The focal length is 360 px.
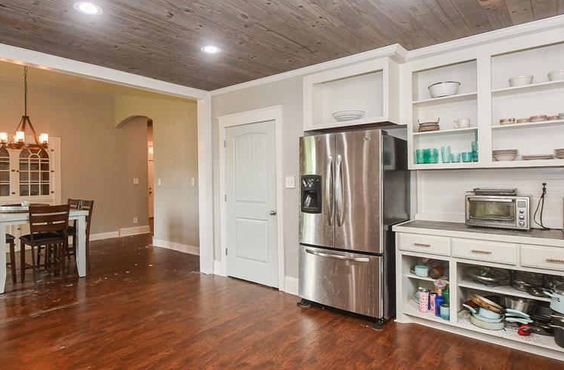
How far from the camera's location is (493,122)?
3.01 meters

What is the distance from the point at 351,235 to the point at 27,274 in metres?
4.43

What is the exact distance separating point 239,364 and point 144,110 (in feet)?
18.6

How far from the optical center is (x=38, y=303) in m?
3.69

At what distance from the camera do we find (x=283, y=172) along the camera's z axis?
4.05 metres

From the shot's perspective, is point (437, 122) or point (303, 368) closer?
point (303, 368)

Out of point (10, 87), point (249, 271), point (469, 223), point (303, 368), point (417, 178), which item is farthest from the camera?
point (10, 87)

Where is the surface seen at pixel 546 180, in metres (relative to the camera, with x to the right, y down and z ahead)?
(2.11, -0.03, 2.85)

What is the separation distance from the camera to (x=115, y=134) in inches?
298

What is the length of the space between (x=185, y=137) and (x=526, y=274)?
5206 mm

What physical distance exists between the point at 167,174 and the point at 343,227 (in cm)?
441

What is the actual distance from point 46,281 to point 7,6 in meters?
3.34

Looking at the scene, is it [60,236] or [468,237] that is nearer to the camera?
[468,237]

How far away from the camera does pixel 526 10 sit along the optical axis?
2485 millimetres

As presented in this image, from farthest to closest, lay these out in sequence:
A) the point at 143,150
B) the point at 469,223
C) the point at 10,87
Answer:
the point at 143,150
the point at 10,87
the point at 469,223

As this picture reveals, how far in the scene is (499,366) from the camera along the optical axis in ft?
7.94

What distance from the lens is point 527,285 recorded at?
2.76 meters

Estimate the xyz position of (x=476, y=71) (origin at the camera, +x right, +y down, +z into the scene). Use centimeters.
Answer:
(168, -98, 307)

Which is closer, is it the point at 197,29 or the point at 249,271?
the point at 197,29

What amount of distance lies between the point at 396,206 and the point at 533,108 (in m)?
1.34

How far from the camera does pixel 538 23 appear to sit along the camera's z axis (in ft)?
8.66

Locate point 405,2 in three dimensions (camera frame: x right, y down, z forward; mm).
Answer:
(821, -1208, 2354)

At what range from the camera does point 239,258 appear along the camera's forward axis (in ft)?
15.0
